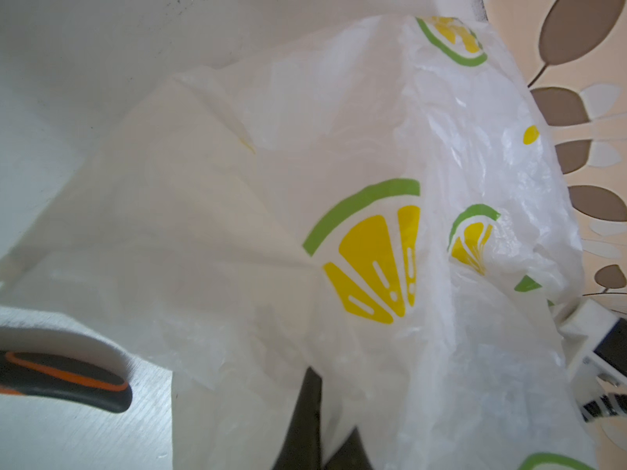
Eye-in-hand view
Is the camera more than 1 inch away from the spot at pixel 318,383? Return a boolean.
True
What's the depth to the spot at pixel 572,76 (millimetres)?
About 352 millimetres.
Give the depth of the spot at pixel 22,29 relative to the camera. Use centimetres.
About 12.4 centimetres.
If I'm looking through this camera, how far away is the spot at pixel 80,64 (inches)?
About 5.3 inches.
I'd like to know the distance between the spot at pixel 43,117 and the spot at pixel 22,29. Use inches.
About 1.4 inches.
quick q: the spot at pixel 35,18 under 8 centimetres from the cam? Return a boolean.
False
